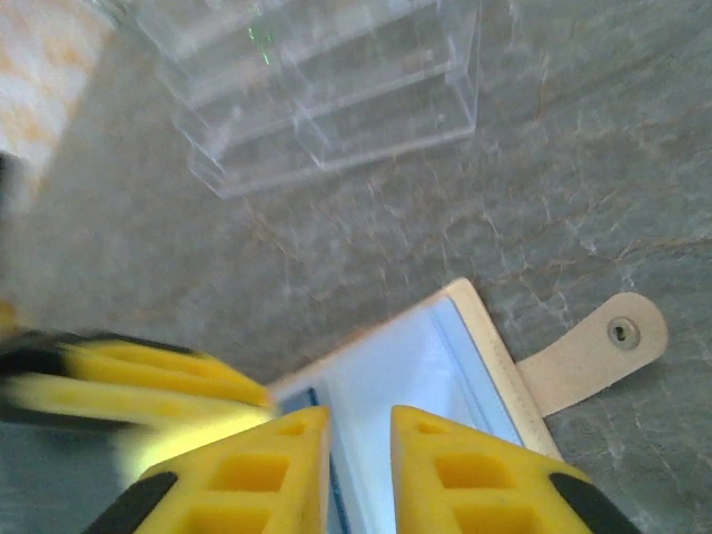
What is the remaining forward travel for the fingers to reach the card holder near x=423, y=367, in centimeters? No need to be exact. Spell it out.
eight centimetres
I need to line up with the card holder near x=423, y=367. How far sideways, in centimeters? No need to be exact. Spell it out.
right: three centimetres
